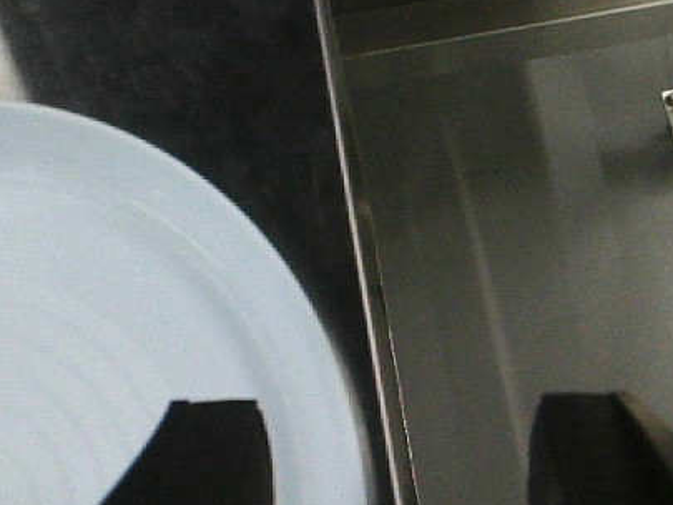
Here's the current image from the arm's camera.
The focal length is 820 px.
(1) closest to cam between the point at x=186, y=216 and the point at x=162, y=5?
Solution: The point at x=186, y=216.
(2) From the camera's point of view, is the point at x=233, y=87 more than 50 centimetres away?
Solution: No.
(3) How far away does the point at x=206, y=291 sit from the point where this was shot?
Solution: 18.2 centimetres.
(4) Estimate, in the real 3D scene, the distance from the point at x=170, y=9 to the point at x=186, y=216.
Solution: 6.3 centimetres.
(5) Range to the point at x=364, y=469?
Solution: 16.3 centimetres.
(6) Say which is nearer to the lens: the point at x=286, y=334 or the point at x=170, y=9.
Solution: The point at x=286, y=334.
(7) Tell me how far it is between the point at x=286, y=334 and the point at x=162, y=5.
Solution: 9.6 centimetres.
